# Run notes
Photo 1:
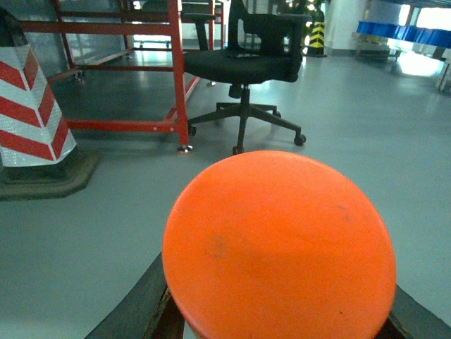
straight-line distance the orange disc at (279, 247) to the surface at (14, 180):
53.0 inches.
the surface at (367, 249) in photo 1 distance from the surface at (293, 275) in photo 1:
0.7 inches.
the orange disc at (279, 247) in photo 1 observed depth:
2.4 inches.
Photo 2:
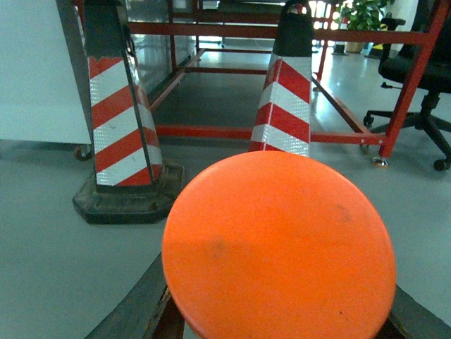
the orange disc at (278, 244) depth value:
2.4 inches.
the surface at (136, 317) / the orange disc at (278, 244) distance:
1.4 inches.
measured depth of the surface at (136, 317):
2.5 inches.
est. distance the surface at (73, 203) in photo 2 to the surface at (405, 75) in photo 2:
56.3 inches.
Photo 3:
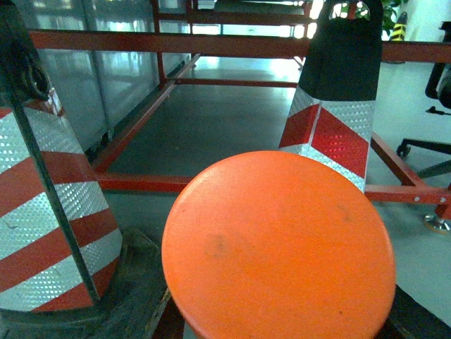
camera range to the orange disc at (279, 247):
2.4 inches.
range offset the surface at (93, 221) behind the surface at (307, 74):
4.2 inches.
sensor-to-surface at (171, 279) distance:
2.4 inches.
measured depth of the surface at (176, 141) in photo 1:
60.8 inches.
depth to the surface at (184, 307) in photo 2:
2.3 inches.
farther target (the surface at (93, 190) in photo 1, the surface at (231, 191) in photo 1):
The surface at (93, 190) in photo 1.
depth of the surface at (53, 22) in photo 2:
37.8 inches.
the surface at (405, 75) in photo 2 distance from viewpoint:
48.6 inches.
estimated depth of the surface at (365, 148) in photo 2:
59.4 inches.
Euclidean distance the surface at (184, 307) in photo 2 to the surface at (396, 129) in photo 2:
55.9 inches.
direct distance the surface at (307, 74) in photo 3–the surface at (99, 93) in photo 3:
42.1 inches.
